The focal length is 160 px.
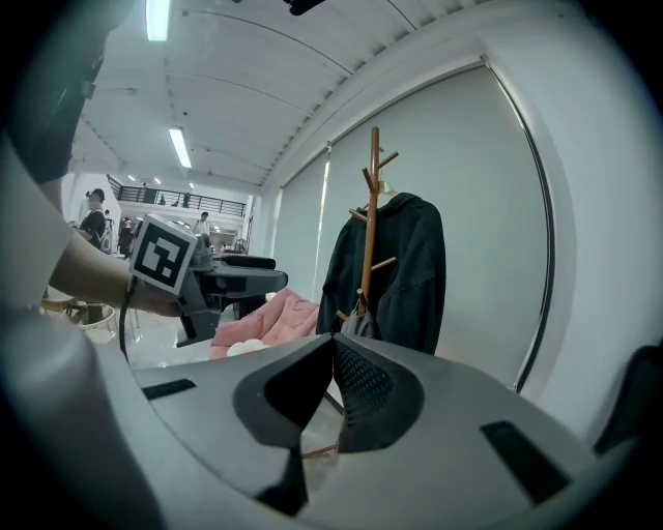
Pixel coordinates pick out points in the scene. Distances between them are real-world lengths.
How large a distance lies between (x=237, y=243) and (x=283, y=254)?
7.415ft

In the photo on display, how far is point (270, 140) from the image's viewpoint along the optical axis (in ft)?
7.23

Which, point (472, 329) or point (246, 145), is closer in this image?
point (472, 329)

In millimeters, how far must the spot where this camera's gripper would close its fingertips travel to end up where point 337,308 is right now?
614

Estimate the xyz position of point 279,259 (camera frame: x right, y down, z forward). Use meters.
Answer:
(-1.022, -0.037, 2.799)

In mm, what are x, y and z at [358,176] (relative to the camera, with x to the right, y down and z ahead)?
(231, -803, 1365)

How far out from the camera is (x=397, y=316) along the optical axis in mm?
355

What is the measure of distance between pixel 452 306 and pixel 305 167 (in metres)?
2.71

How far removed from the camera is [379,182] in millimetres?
544

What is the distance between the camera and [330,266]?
72.4cm

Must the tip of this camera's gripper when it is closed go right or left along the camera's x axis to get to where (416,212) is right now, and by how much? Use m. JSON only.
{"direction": "right", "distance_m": 0.240}

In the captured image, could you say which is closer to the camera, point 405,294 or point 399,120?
point 405,294

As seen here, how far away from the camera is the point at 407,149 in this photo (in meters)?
0.96

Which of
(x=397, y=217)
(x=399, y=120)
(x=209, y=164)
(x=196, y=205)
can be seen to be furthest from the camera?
(x=196, y=205)

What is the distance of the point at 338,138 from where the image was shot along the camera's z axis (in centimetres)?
165.7

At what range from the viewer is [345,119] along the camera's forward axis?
1.41 m

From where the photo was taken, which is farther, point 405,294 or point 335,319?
point 335,319

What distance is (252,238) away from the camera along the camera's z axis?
4.06 metres

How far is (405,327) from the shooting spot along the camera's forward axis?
1.116 feet

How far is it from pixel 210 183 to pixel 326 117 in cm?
341.6

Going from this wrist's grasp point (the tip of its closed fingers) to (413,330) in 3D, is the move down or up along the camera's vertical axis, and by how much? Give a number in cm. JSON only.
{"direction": "down", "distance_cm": 11.1}

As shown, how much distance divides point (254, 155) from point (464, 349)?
13.212 feet

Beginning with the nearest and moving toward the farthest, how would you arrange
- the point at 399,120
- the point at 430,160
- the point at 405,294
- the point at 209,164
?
the point at 405,294, the point at 430,160, the point at 399,120, the point at 209,164

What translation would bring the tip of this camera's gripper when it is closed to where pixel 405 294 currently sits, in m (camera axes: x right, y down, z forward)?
(0.177, 0.026, 0.245)

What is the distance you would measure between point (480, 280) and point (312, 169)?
7.869 ft

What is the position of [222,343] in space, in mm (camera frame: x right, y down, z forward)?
(-875, 639, 985)

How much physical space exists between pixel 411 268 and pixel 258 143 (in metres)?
3.26
